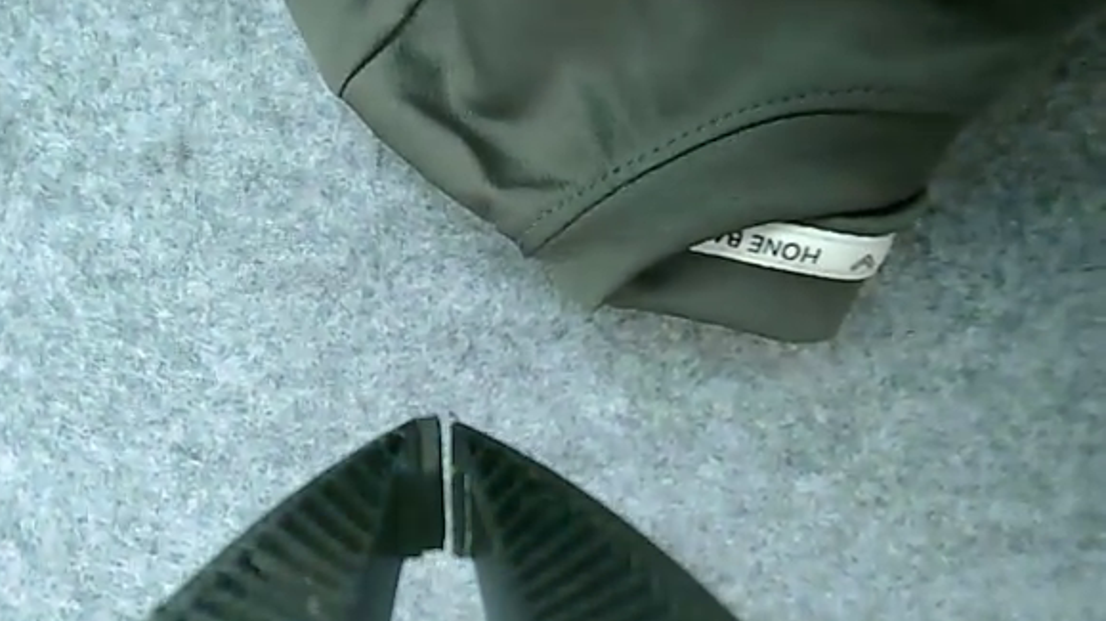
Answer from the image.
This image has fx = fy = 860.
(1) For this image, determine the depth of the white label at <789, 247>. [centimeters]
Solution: 16.8 cm
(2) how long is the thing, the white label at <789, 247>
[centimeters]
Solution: 3.3 cm
